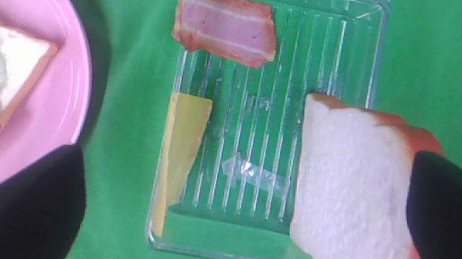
(1) distance from fingertips to the white bread slice @ (5, 59)? [cm] Tell me briefly.
Solution: 26.0 centimetres in a straight line.
(2) The cheese slice @ (188, 113), left of the hand or right of it? Tell me briefly.
Solution: Left, judging by the image.
(3) Measure the gap from the fingertips to the bacon strip @ (234, 28). [cm] Tell me briefly.
Solution: Distance is 22.9 centimetres.
(4) Compute the distance along the gripper's forward axis from the finger tips to the tray @ (234, 210). [cm] Tell me briefly.
Solution: About 18.0 centimetres, forward only.
(5) How far should I advance the hand so its fingertips are level with the cheese slice @ (188, 113)? [cm] Tell me briefly.
Solution: 18.7 centimetres from the fingertips.
(6) how far left or right do the fingers have to go to be in line with the tray @ (234, 210)
[cm] Tell me briefly.
Solution: Around 0.9 centimetres left.
